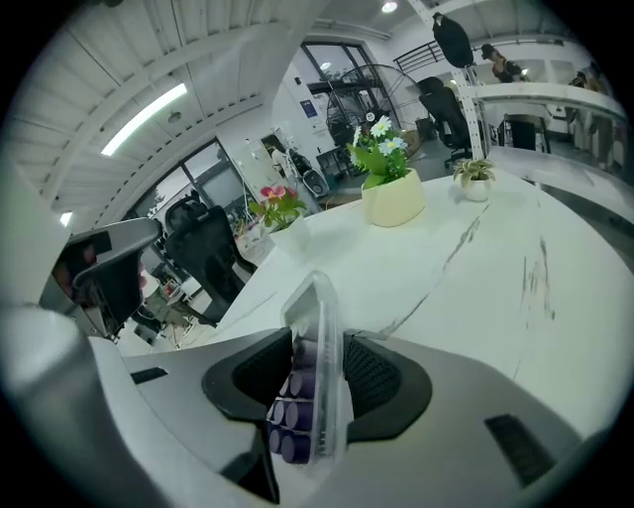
Pixel (x=395, y=154) appears at a camera distance of 0.6 ft.
Along the camera's viewing axis, pixel (x=188, y=301) is 8.9 ft out.
Seen from the camera, of pixel (x=352, y=232) and pixel (x=291, y=257) the further one is pixel (x=291, y=257).
